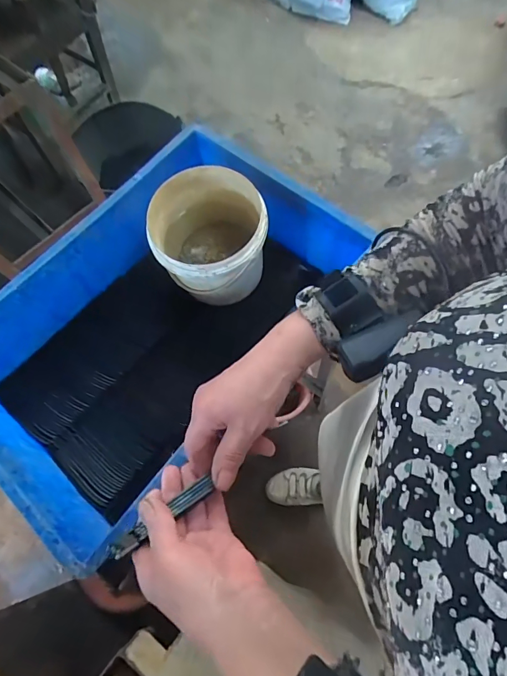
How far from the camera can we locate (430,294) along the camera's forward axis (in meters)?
0.324

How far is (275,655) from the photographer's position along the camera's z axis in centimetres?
24.7

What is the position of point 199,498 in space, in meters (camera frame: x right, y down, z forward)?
(-0.046, 0.138, 0.352)

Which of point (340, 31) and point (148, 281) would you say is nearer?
point (148, 281)

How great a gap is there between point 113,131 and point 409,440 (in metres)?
1.596

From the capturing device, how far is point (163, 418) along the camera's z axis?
589mm

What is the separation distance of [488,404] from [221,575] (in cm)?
20.9

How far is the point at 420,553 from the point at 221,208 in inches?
21.77

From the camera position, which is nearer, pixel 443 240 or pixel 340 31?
pixel 443 240

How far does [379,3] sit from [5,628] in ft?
9.769

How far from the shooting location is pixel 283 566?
1.144 metres

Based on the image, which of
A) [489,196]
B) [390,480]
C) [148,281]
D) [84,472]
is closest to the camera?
[390,480]

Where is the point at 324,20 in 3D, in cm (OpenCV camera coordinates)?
(36.6, -164.2, 211.4)

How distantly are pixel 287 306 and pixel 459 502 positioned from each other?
515 mm

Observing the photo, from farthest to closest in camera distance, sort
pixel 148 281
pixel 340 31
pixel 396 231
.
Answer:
pixel 340 31 > pixel 148 281 > pixel 396 231

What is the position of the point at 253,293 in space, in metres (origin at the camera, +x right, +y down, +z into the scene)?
(0.000, -0.071, 0.659)

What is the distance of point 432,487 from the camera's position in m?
0.171

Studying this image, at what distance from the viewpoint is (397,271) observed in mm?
319

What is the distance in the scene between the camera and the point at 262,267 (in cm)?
64.1

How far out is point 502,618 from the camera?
140mm

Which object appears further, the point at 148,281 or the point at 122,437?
the point at 148,281

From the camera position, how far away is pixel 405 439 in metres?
0.188

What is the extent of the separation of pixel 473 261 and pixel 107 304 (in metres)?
0.549
